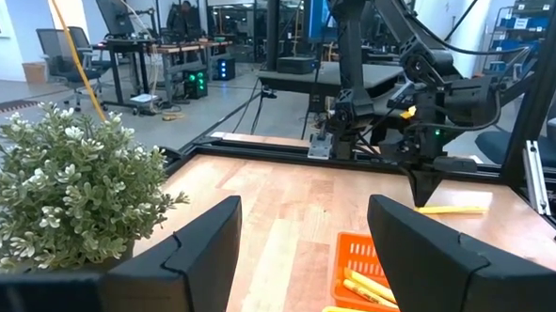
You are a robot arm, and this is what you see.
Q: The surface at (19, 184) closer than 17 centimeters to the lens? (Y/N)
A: N
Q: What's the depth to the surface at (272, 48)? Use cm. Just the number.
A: 118.4
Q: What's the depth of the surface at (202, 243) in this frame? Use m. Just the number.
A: 0.069
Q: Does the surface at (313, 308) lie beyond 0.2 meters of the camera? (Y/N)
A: Y
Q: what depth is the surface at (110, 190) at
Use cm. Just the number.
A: 27.2
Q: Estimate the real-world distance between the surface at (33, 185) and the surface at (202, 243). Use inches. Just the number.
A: 9.9
